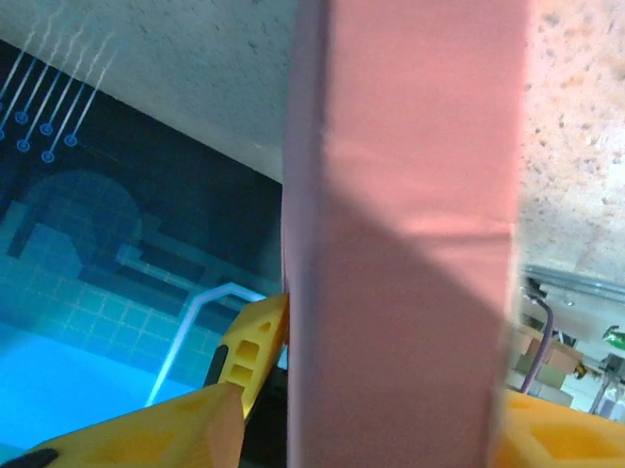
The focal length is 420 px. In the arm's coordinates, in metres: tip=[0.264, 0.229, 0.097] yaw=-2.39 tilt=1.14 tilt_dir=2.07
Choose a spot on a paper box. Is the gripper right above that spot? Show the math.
Paper box: at (411, 256)
Going straight down, the gripper lands at: (527, 51)
Offset right in the picture: about -0.007 m
Offset up in the picture: about 0.035 m (measured in the arm's xy plane; from this camera angle, the point appears below the landing spot)
Picture right, in the arm's axes = (cos(yaw), sin(yaw)) = (cos(-2.39), sin(-2.39)) = (-0.731, -0.683)
Picture up, in the arm's axes = (-sin(yaw), cos(yaw)) = (0.683, -0.731)
Move = offset right * picture right + offset up * picture up = -0.007 * (-0.731, -0.683) + 0.035 * (0.683, -0.731) = (0.029, -0.021) m
New position = tip + move = (0.264, 0.229) + (0.029, -0.021) = (0.293, 0.208) m
Length of the move = sqrt(0.029^2 + (-0.021)^2) = 0.036 m
Lined up (within 0.02 m)? 0.036 >= 0.02, so no
